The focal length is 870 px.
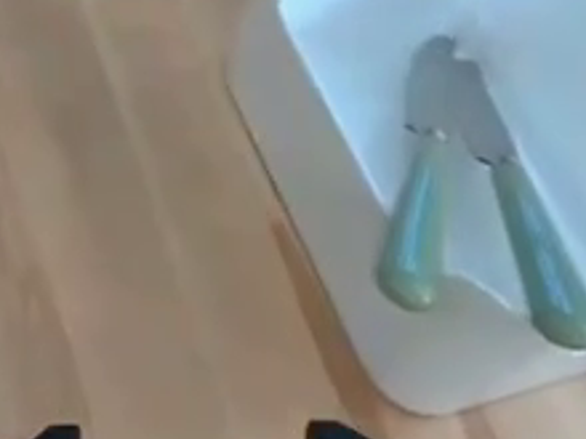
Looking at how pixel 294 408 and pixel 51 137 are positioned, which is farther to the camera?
pixel 51 137

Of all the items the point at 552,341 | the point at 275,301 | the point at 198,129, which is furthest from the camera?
the point at 198,129

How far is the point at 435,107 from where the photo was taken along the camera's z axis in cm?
40.8

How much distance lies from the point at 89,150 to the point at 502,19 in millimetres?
198

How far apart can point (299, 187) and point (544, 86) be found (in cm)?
13.1

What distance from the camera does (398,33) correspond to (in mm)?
417

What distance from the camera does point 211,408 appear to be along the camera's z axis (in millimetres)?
290

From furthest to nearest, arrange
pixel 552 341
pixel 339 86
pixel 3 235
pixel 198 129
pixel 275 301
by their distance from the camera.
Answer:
1. pixel 339 86
2. pixel 198 129
3. pixel 275 301
4. pixel 3 235
5. pixel 552 341

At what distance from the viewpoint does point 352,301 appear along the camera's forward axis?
0.316 meters

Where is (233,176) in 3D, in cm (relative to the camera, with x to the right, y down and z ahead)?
(-2.5, -1.7, 35.2)

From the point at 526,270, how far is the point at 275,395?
0.303 feet

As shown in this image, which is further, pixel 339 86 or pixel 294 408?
pixel 339 86

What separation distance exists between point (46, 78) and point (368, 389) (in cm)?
17.6

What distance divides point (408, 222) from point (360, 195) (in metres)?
0.024

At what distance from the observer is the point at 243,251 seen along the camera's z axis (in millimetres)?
333

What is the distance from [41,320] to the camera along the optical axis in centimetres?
28.4

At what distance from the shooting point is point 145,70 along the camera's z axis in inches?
14.45

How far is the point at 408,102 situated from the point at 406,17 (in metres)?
0.039

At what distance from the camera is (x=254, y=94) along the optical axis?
0.355 m

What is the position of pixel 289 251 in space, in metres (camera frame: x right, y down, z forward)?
(-0.003, 0.013, 0.340)

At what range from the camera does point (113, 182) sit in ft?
1.078

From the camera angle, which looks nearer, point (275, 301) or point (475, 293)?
point (475, 293)

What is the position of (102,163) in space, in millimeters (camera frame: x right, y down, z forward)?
(-74, -22, 332)
